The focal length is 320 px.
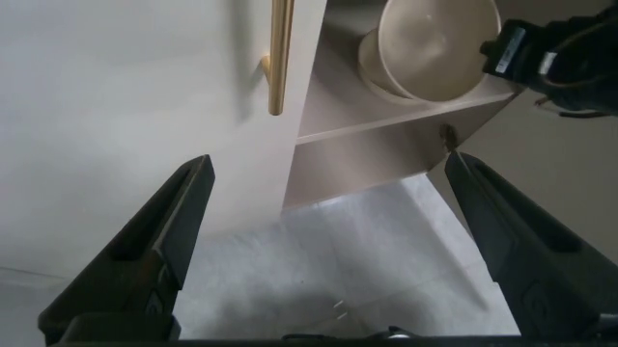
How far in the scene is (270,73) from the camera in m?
0.216

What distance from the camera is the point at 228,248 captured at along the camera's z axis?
27.73 inches

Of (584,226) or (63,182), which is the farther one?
(584,226)

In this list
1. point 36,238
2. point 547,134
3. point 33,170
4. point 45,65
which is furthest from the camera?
point 547,134

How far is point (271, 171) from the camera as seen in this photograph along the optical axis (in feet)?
1.345

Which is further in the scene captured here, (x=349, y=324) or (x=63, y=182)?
(x=349, y=324)

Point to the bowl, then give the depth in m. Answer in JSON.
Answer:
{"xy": [435, 48], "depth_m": 0.437}

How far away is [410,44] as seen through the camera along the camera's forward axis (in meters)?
0.438

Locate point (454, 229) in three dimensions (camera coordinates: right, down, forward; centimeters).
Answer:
(38.4, 13.9, 82.3)

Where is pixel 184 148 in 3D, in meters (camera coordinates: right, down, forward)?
(-0.112, -0.026, 0.288)

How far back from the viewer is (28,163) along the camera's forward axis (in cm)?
23.3

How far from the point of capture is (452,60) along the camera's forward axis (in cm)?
42.6

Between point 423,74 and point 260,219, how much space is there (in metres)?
0.381

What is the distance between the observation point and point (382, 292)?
72.8 cm

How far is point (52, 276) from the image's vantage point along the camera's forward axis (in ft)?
1.620

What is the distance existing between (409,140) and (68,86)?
2.261ft

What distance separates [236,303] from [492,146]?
0.589 m

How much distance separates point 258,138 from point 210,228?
0.301 meters
